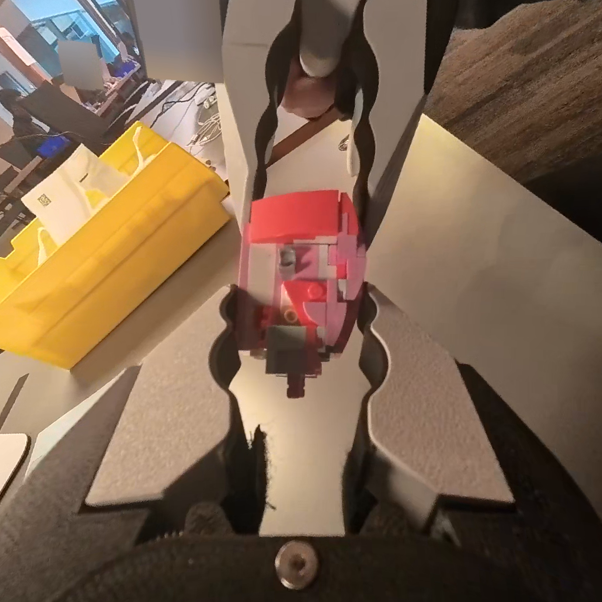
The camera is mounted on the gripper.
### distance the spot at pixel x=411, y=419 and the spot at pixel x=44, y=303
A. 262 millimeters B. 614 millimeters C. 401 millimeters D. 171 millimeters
C

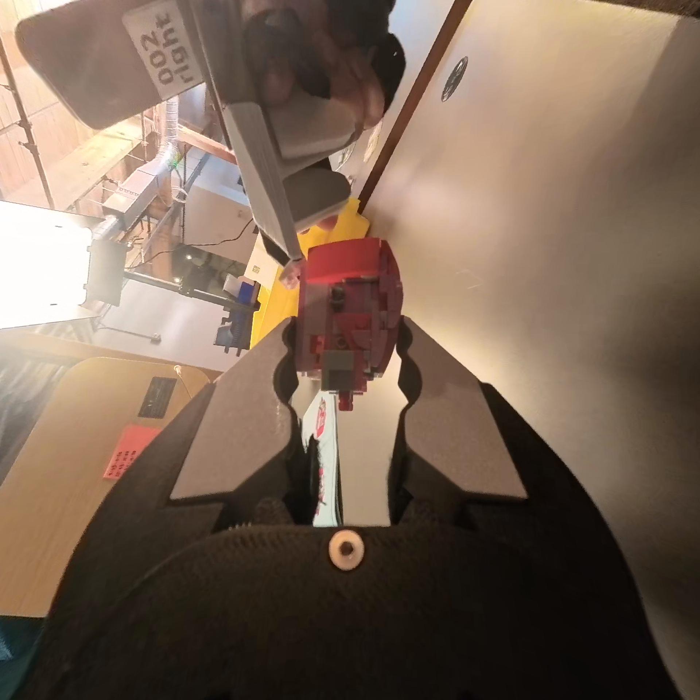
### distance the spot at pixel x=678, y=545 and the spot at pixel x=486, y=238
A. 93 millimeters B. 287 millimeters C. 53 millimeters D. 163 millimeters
D

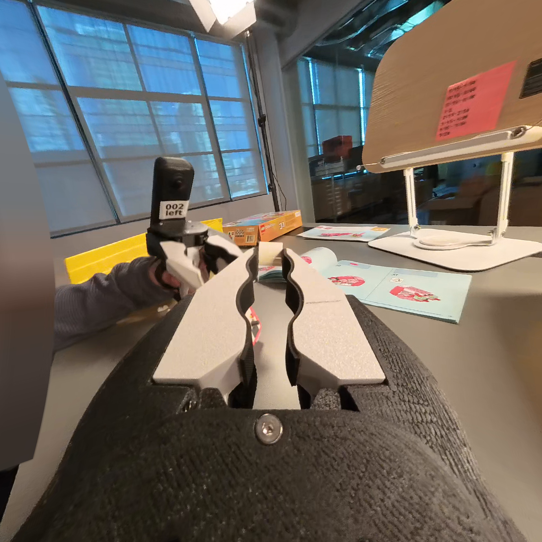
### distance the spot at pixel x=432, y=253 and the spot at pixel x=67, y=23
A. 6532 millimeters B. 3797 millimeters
B

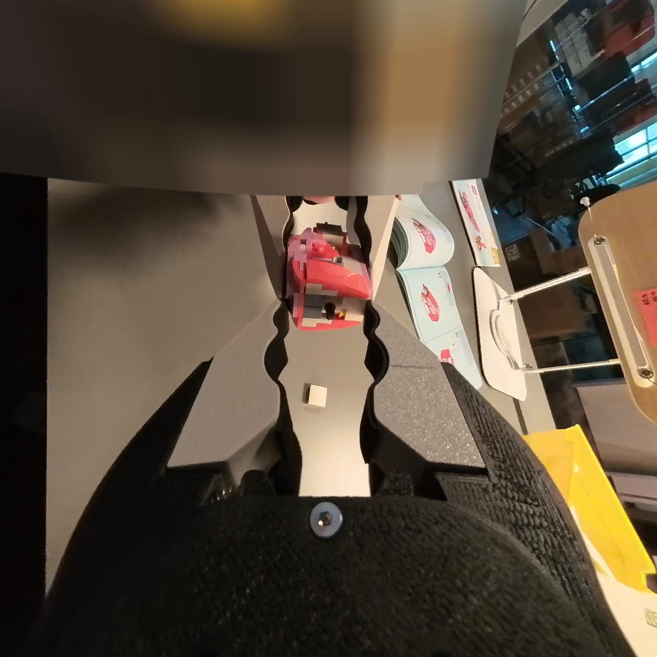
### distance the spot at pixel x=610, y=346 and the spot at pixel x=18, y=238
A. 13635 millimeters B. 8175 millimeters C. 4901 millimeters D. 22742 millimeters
C

